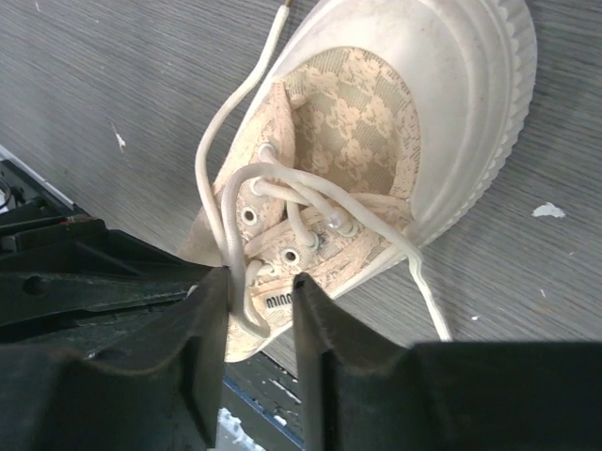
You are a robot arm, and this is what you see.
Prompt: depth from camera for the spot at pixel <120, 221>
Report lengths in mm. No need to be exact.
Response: The spot at pixel <120, 221> sits about 348 mm away.

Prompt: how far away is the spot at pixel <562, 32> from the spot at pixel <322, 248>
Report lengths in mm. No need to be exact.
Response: Roughly 114 mm.

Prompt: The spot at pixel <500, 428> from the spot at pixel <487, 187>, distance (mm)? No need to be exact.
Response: They're about 162 mm apart.

